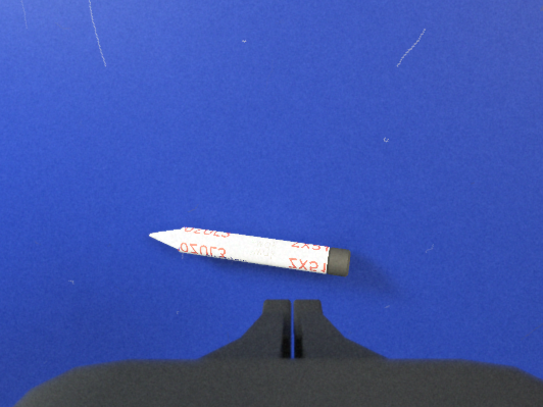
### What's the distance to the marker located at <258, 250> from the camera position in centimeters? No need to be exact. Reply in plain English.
The marker located at <258, 250> has a depth from the camera of 18 centimetres.

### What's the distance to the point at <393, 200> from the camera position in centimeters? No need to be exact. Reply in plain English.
The point at <393, 200> has a depth from the camera of 17 centimetres.

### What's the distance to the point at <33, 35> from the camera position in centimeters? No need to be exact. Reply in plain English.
The point at <33, 35> has a depth from the camera of 18 centimetres.

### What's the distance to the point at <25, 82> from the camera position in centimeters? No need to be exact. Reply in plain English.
The point at <25, 82> has a depth from the camera of 19 centimetres.

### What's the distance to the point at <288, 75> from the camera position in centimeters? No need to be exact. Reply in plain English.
The point at <288, 75> has a depth from the camera of 16 centimetres.

